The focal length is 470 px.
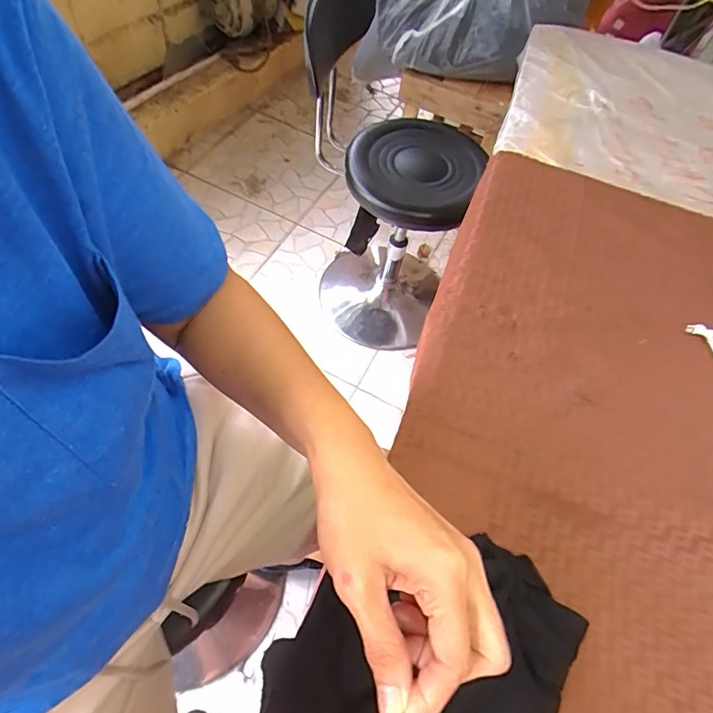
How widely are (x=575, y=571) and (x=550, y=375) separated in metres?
0.20

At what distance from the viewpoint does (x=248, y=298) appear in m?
0.38

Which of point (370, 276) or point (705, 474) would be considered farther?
point (370, 276)

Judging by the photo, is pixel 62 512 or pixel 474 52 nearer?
pixel 62 512

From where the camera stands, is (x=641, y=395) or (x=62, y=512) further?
(x=641, y=395)

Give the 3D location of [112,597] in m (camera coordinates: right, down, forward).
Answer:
(-0.181, 0.180, 0.350)

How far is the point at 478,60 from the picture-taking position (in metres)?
1.13

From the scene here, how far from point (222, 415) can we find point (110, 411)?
194 mm

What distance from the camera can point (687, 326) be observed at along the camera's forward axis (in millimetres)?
559

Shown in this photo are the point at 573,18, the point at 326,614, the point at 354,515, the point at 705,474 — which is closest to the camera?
the point at 354,515

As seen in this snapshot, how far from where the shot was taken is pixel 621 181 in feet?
2.35

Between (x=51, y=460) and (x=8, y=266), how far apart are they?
0.357 ft

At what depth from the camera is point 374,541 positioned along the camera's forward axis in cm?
23.6

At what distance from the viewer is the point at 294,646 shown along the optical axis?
0.39 meters

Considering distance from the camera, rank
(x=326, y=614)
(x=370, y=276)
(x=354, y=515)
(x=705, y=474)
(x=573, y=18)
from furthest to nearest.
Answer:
(x=370, y=276), (x=573, y=18), (x=705, y=474), (x=326, y=614), (x=354, y=515)

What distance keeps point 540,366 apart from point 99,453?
42.6 cm

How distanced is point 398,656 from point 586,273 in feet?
1.74

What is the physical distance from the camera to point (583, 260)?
24.42 inches

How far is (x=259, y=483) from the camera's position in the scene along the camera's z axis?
1.625 ft

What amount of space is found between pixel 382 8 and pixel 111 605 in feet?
4.17

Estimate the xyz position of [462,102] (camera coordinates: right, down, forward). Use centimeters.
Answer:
(27.0, -64.6, 119.5)

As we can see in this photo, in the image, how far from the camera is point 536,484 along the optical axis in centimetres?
44.3

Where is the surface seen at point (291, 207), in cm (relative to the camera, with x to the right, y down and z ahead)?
(-21.3, -48.7, 153.6)
